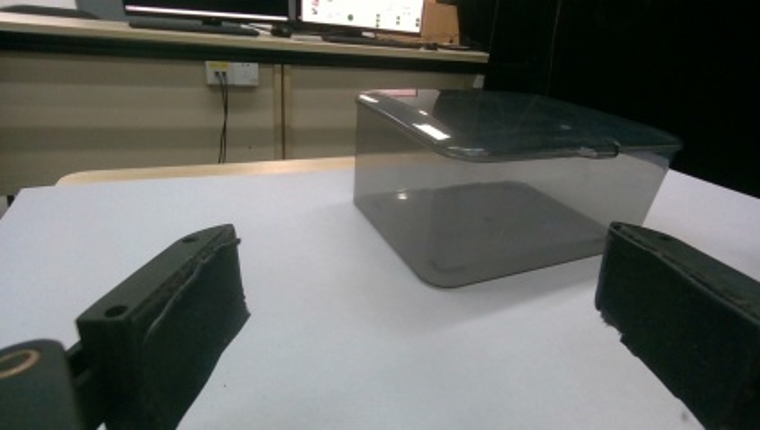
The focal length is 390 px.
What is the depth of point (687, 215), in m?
0.432
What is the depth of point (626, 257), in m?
0.084
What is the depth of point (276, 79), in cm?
142.9
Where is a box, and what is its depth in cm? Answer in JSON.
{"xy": [502, 183], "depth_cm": 24.3}
